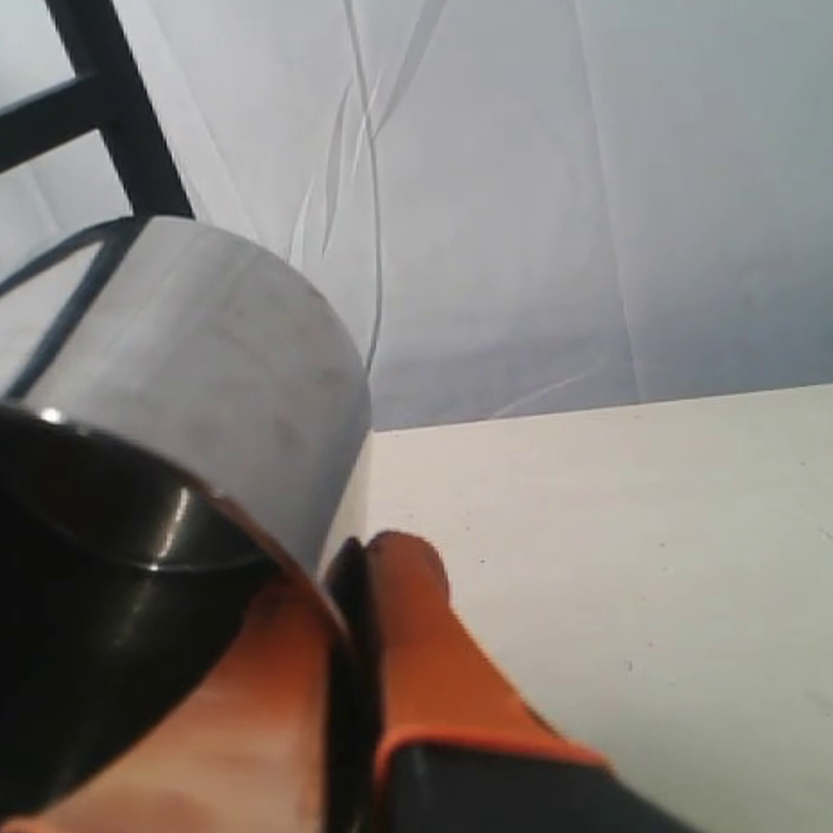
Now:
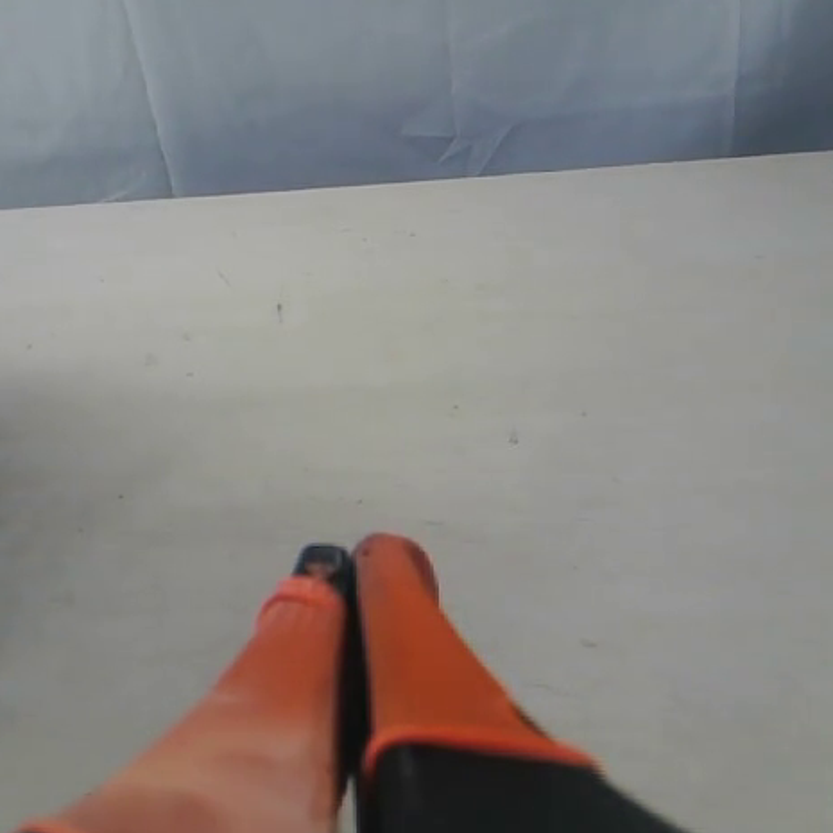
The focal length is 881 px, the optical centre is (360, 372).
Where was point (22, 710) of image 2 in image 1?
out of view
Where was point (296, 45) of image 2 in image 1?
[820, 203]
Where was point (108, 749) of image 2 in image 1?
out of view
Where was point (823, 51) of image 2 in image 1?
out of view
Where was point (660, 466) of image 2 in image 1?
out of view
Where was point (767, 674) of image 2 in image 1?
out of view
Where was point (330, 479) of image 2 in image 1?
out of view
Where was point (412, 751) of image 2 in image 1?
on the gripper
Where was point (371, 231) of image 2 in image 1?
out of view
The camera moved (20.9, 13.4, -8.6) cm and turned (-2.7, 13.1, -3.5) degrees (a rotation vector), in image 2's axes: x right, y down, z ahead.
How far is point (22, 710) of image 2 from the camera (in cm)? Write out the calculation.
Same point in image 1: out of view, so can't triangulate
Depth ≈ 31.3 cm
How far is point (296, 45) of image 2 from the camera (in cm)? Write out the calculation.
Same point in image 1: (820, 203)
Lens distortion: small
Corrected for the turn = (820, 203) rotated by (2.7, -13.1, 3.5) degrees = (600, 196)
Parallax in x = 600 - 296 = 304 px
Pixels from centre = 600 - 360 = 240 px
Depth = (focal length · move right - pixels from centre · move ahead) / parallax = (881 · 20.9 - 240 · (-8.6)) / 304 = (18412.9 - (-2064)) / 304 = 20476.9 / 304 = 67.4 cm
